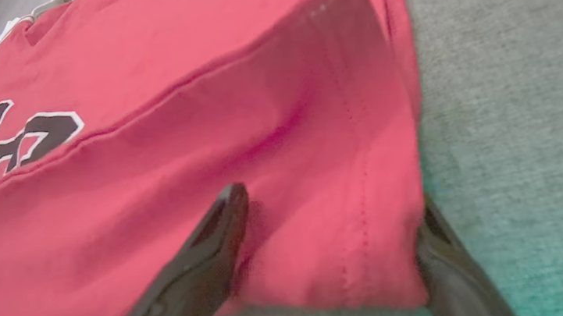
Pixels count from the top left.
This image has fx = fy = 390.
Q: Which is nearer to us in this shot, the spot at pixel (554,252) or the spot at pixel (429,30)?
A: Comparing the spot at pixel (554,252) and the spot at pixel (429,30), the smaller distance from the camera belongs to the spot at pixel (554,252).
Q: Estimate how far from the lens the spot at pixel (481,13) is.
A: In camera coordinates, the spot at pixel (481,13) has a depth of 4.4 inches.
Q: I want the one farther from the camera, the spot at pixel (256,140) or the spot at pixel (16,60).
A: Between the spot at pixel (256,140) and the spot at pixel (16,60), the greater distance from the camera belongs to the spot at pixel (16,60).
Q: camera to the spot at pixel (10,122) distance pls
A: Along the camera's viewing axis, the spot at pixel (10,122) is 8.7 inches out.
